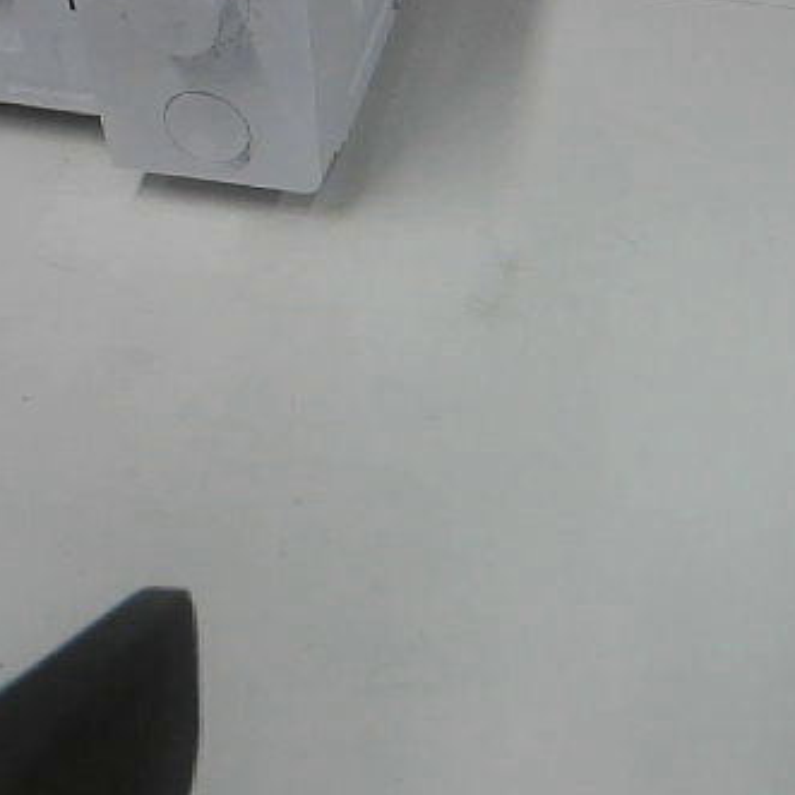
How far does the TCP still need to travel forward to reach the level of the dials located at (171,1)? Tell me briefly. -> The approach-axis offset between the TCP and the dials located at (171,1) is 14.5in.
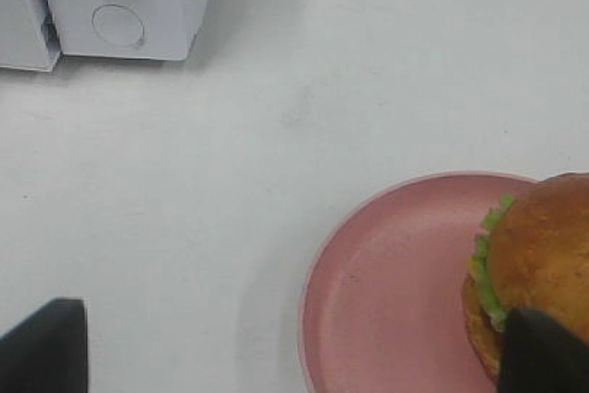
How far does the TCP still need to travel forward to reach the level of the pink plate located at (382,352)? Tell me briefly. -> The approach-axis offset between the TCP and the pink plate located at (382,352) is 8.5in.
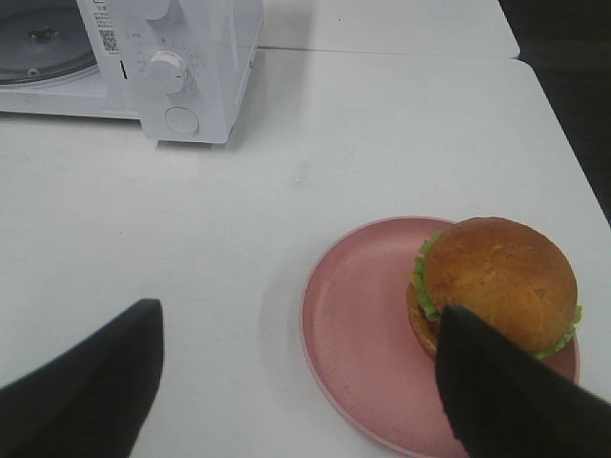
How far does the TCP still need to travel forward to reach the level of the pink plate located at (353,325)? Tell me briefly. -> The approach-axis offset between the TCP and the pink plate located at (353,325) is 8.8in.
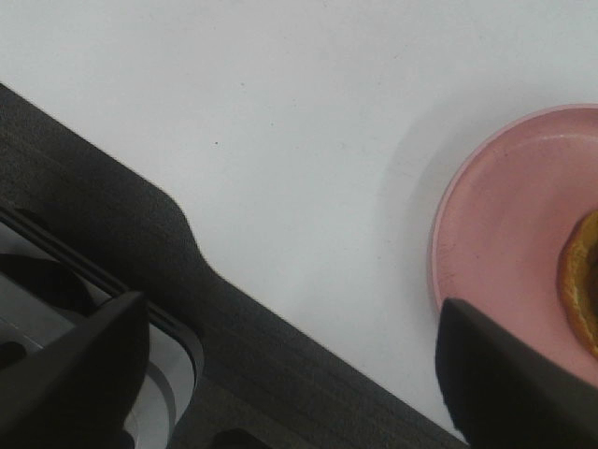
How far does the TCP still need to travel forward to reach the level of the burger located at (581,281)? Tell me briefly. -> The approach-axis offset between the TCP and the burger located at (581,281) is 5.7in.
